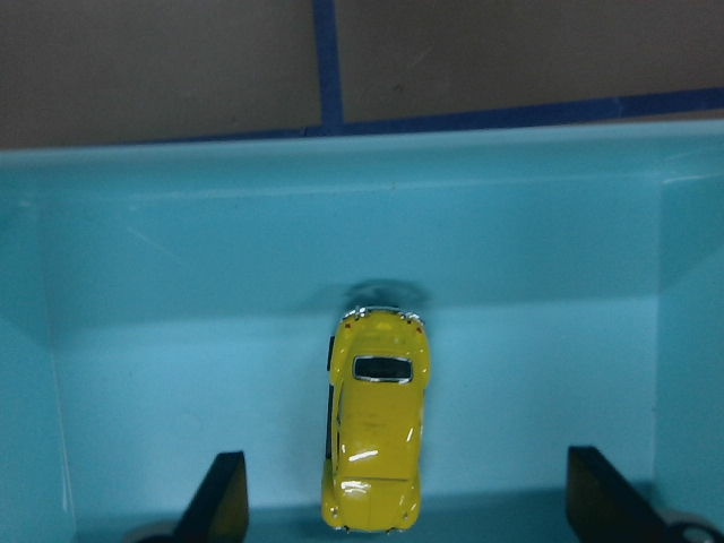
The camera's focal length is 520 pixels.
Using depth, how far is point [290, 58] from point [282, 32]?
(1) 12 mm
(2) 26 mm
(1) 12 mm
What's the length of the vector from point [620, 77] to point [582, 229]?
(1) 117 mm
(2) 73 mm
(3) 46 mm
(2) 73 mm
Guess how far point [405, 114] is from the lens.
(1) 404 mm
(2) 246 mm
(2) 246 mm
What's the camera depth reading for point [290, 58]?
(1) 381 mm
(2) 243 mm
(2) 243 mm
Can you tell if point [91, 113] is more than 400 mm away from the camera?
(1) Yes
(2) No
(2) No
